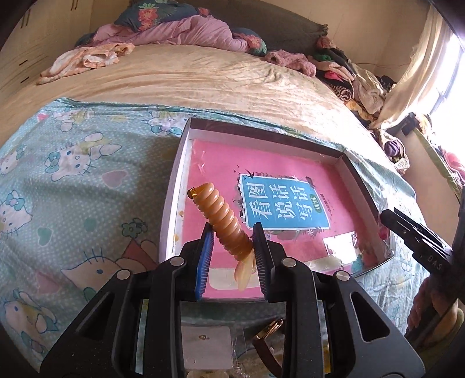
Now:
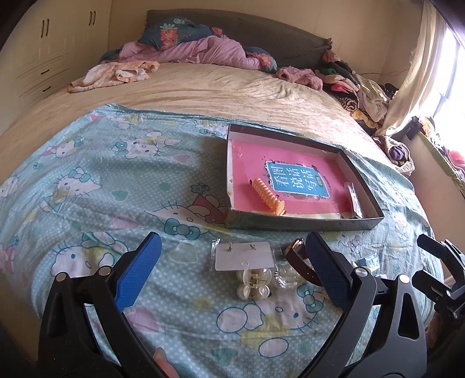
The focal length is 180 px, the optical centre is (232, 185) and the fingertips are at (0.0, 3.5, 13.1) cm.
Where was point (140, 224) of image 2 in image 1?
[60, 286]
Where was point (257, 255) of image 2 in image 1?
[210, 349]
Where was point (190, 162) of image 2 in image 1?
[123, 184]
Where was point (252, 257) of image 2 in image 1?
[202, 352]
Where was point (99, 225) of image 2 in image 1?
[26, 278]
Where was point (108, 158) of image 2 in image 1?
[37, 179]
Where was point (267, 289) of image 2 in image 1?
out of view
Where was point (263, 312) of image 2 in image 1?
out of view
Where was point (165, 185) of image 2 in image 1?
[90, 221]
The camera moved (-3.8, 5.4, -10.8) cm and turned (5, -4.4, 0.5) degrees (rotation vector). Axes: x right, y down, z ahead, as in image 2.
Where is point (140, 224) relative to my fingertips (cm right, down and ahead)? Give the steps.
Match in image 1: (60, 286)
Lens distortion: too large to triangulate
Depth ≈ 19.4 cm
Right of the camera ≈ -11.2 cm
Down from the camera ≈ 4.7 cm
From the fingertips = (right, down, depth) - fingertips = (-11.2, 4.7, 19.4) - (0.0, 3.5, 13.1) = (-11.2, 1.2, 6.3) cm
Between the fingers? no
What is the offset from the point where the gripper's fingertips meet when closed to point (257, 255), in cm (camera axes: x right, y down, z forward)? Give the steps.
Match in image 1: (210, 349)
Lens distortion: too large to triangulate
Depth ≈ 19.1 cm
Right of the camera ≈ 2.9 cm
Down from the camera ≈ 7.9 cm
From the fingertips = (right, down, depth) - fingertips = (2.9, 7.9, 19.1) - (0.0, 3.5, 13.1) = (2.9, 4.4, 6.0) cm
Between the fingers? no
